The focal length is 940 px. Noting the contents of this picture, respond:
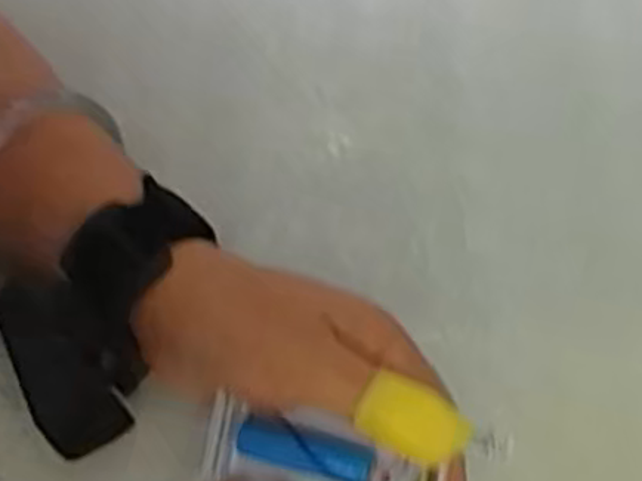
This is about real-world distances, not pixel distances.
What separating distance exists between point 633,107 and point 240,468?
0.770ft

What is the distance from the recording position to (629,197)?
0.403 metres

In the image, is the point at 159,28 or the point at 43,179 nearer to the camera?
the point at 43,179

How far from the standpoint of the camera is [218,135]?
41.9cm

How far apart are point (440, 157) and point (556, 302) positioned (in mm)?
81

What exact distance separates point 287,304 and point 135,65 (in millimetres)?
167

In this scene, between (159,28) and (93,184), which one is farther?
(159,28)

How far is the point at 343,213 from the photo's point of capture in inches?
16.26

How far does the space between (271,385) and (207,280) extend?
0.043m

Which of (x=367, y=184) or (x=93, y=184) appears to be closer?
(x=93, y=184)

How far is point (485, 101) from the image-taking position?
0.426 m

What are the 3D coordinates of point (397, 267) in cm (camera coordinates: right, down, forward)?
(3.3, 1.2, 40.5)

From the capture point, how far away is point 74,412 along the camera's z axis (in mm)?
334

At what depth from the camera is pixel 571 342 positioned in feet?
1.276

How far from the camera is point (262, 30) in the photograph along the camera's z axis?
43.4 centimetres

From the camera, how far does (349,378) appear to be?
0.302m

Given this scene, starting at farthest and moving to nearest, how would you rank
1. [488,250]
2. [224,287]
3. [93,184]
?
[488,250] > [93,184] > [224,287]

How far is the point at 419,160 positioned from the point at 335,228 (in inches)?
1.92

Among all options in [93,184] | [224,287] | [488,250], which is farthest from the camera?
[488,250]

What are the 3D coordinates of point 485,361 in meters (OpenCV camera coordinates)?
(0.069, 0.050, 0.390)

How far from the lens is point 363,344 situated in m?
0.309

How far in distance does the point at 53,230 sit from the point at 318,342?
12.0cm

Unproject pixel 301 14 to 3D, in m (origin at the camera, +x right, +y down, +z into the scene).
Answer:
(-0.009, -0.106, 0.438)
